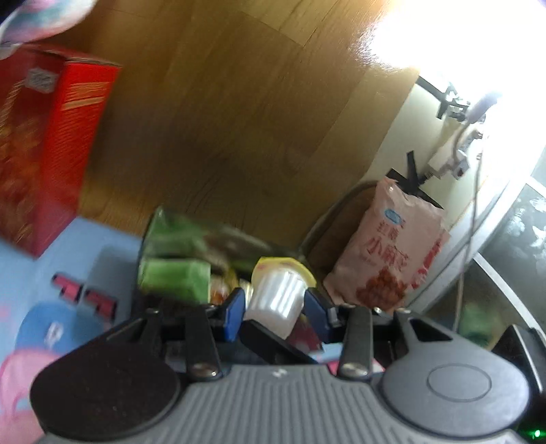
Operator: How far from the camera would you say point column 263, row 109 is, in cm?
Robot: 27.0
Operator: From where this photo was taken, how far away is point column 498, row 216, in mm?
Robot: 480
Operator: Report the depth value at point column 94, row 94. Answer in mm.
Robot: 157
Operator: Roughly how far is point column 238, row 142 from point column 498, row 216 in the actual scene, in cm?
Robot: 65.2
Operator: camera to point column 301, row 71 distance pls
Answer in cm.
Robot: 25.1
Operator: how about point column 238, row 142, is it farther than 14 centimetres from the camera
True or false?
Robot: True.
